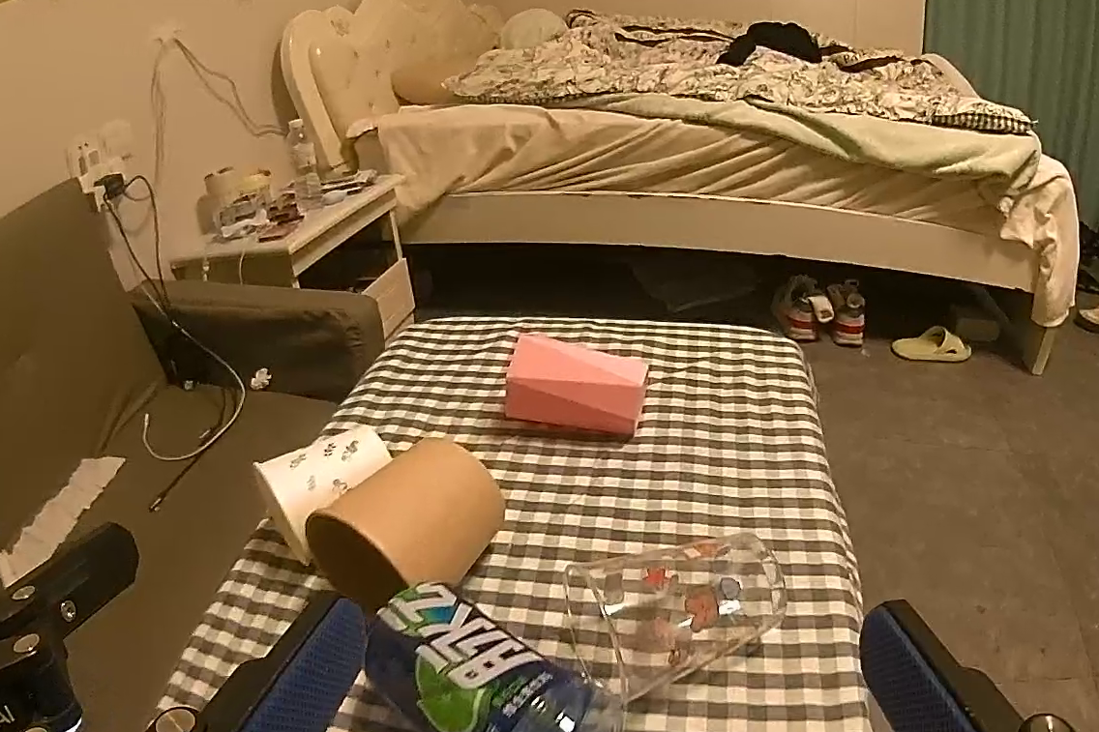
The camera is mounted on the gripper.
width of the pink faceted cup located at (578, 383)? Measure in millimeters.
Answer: 66 millimeters
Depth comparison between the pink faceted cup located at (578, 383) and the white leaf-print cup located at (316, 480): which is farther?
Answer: The pink faceted cup
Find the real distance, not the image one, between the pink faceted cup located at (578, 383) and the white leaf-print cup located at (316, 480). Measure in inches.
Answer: 7.4 inches
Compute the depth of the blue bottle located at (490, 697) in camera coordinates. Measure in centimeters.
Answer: 21.4 centimeters
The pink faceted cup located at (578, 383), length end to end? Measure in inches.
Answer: 3.9 inches
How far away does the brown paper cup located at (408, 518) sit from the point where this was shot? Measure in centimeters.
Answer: 28.7 centimeters
